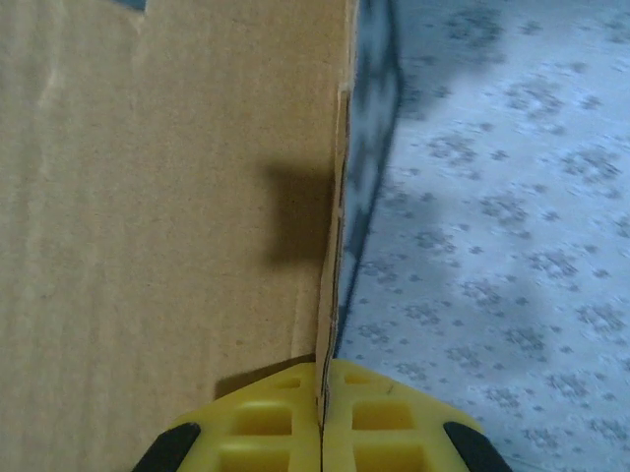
**Can you tell how far pixel (180, 430) is from the camera?
(A) 11 centimetres
(B) 6 centimetres**
B

**Which of the two, pixel (552, 457) or pixel (230, 141), is further from the camera?
(A) pixel (230, 141)
(B) pixel (552, 457)**
B

**which is nearer, pixel (144, 284) or pixel (408, 310)
(A) pixel (408, 310)
(B) pixel (144, 284)**
B

**What depth would a depth sensor at the camera report for pixel (373, 260)?
(A) 27 centimetres
(B) 98 centimetres
(C) 187 centimetres
(D) 51 centimetres**
D

**Estimate depth: pixel (476, 305).
(A) 49 centimetres
(B) 26 centimetres
(C) 92 centimetres
(D) 172 centimetres**
A

